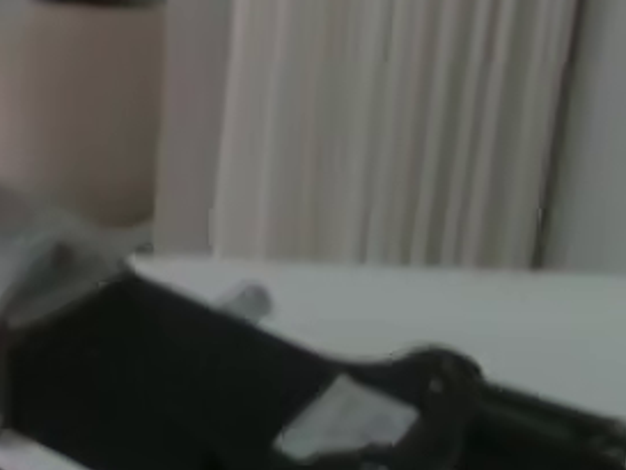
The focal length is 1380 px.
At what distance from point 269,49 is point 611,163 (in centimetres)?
45.7

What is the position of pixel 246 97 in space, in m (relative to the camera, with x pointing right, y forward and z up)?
(-0.084, 1.798, 0.175)

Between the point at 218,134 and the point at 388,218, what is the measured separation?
0.254 metres

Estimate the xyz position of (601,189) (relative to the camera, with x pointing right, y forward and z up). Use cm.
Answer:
(34.3, 163.7, 5.5)

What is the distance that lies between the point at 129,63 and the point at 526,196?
569 millimetres

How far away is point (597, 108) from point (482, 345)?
3.790ft

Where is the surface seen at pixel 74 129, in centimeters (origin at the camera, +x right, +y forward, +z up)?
(-32.4, 193.8, 14.2)

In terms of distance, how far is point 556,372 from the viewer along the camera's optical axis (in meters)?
0.548

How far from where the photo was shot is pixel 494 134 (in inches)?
72.74

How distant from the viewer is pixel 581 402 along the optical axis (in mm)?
525

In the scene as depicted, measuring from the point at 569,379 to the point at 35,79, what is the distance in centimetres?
145.7

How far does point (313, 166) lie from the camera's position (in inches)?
72.77

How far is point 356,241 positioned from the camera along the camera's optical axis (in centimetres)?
189.7

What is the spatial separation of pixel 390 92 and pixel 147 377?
61.62 inches

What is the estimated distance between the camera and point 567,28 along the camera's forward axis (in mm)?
1790

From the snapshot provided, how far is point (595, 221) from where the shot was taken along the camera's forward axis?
165.1 centimetres

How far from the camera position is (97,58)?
6.234ft

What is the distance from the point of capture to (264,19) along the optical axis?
5.744ft
